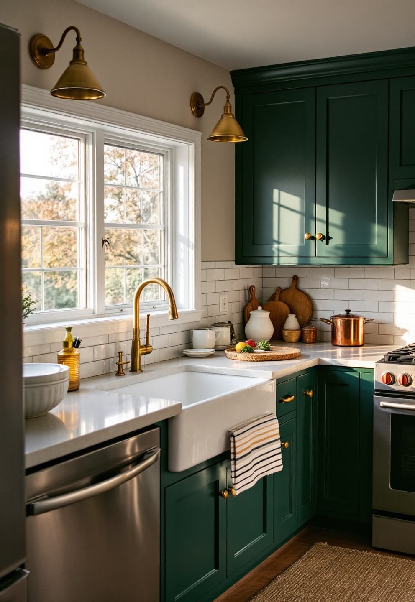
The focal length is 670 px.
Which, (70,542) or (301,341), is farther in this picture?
(301,341)

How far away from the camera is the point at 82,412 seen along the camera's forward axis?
2391 mm

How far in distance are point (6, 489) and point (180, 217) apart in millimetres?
2448

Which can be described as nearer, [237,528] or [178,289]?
[237,528]

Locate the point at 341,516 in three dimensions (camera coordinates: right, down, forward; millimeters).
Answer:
(762, 1219, 3789)

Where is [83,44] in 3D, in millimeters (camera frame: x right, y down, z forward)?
(-564, -1165, 3031)

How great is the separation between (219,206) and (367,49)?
1.23 m

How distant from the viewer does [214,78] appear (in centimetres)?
404

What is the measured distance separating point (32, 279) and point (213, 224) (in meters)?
1.43

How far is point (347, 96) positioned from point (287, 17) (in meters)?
0.84

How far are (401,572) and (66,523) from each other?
6.58 feet

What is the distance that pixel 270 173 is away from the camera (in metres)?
4.20

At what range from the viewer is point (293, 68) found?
4027mm

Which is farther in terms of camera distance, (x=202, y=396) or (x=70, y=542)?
(x=202, y=396)

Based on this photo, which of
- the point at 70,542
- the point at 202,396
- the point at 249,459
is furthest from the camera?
the point at 202,396

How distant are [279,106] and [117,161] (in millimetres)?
1216

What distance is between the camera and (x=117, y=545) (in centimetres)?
224

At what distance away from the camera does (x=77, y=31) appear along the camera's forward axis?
2.53 m

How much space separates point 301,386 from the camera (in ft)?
11.8

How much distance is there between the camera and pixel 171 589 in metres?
2.55

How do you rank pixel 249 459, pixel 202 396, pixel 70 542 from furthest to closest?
pixel 202 396 → pixel 249 459 → pixel 70 542

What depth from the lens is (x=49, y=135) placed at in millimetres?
3061

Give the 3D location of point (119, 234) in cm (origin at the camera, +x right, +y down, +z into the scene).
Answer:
(-46, -35, 351)
